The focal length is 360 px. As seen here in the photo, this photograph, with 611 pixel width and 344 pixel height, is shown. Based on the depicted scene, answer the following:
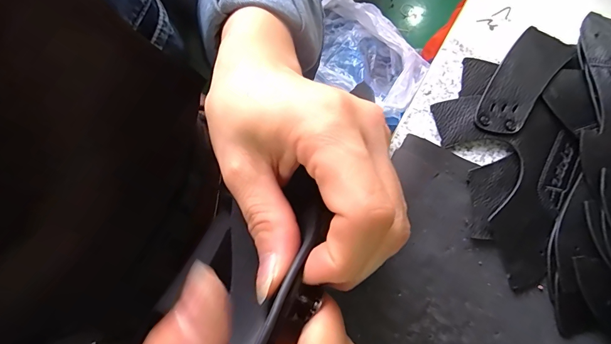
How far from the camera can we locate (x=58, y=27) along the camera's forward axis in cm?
15.6

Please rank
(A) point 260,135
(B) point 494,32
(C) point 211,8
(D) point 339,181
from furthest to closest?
(B) point 494,32
(C) point 211,8
(A) point 260,135
(D) point 339,181

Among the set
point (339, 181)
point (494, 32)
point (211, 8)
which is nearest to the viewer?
point (339, 181)

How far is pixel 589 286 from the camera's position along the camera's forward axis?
0.761 feet

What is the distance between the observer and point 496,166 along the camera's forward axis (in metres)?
0.258

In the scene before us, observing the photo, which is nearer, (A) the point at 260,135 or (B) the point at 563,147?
(A) the point at 260,135

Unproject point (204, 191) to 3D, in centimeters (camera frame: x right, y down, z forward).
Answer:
(-8.8, 1.7, 31.0)

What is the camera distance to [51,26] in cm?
15.4

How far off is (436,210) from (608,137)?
0.127 m

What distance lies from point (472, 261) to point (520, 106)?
0.119m

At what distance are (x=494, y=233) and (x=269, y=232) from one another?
0.608 feet

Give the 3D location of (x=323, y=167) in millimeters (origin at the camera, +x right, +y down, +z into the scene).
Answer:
(5, -1, 108)

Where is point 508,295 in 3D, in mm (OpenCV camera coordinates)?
(137, 83, 240)

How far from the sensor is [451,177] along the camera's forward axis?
0.259m

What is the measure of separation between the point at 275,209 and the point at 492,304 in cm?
19.1

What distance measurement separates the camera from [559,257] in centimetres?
23.6

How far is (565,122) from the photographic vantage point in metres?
0.259

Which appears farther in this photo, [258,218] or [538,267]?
[538,267]

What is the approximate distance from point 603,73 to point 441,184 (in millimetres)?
146

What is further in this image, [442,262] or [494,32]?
[494,32]

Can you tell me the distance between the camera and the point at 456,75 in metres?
0.282

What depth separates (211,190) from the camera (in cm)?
31.2

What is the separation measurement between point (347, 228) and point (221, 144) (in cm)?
6.4
